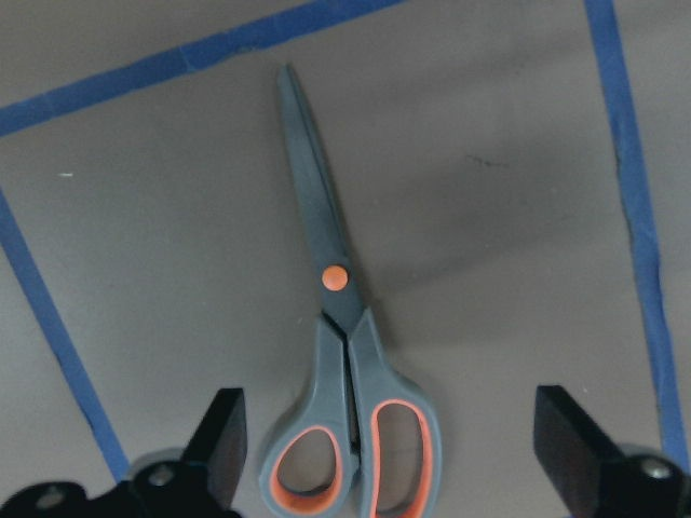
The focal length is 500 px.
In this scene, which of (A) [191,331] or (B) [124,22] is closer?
(B) [124,22]

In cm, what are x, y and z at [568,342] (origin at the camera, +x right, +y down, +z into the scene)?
(9.7, 3.8, 22.1)

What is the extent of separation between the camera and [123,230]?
215 mm

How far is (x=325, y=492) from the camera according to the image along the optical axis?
23.3 centimetres

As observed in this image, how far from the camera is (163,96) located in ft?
0.662

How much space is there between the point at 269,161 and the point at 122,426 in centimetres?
14.4

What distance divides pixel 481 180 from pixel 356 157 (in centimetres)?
5.2

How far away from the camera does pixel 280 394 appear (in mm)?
232

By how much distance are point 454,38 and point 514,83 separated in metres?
0.030

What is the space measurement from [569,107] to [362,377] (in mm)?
140

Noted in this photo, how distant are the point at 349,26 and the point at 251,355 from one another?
14.6 cm

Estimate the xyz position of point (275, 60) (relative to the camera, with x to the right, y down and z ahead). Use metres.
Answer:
(-0.029, -0.078, 0.198)

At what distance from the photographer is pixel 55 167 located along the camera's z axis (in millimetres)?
209

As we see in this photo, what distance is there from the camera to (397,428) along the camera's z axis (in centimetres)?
23.4

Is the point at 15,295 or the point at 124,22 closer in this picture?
the point at 124,22

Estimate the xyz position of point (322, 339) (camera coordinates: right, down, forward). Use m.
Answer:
(-0.012, 0.035, 0.217)

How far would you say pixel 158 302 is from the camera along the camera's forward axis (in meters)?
0.222

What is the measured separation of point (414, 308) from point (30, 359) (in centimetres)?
17.7

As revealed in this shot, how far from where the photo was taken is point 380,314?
0.222 metres

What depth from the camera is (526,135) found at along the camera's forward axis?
0.665 ft
